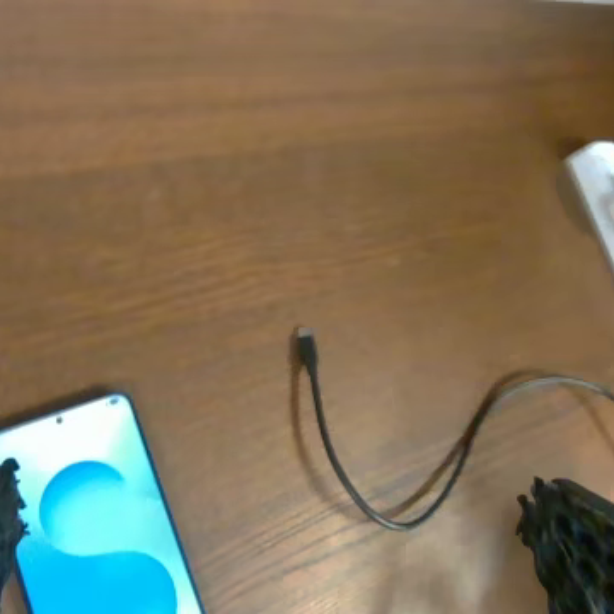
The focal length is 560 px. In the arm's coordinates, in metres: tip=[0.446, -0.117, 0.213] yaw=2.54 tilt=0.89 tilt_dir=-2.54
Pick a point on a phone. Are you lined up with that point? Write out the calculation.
Phone: at (103, 563)
Spot straight below the gripper: (107, 509)
Offset right in the picture ≈ 0.001 m
Offset up in the picture ≈ -0.025 m
Picture right, in the arm's axes = (cos(yaw), sin(yaw)) = (cos(2.54), sin(2.54)) = (-0.824, 0.566)
Picture up, in the arm's axes = (-sin(yaw), cos(yaw)) = (-0.566, -0.824)
Move = offset right · picture right + offset up · picture up = 0.001 · (-0.824, 0.566) + (-0.025) · (-0.566, -0.824) = (0.013, 0.021) m
Goal = tip + move = (0.446, -0.117) + (0.013, 0.021) = (0.459, -0.096) m
Distance to move = √(0.013² + 0.021²) = 0.025 m
Lined up (within 0.02 m)? 0.025 ≥ 0.02, so no
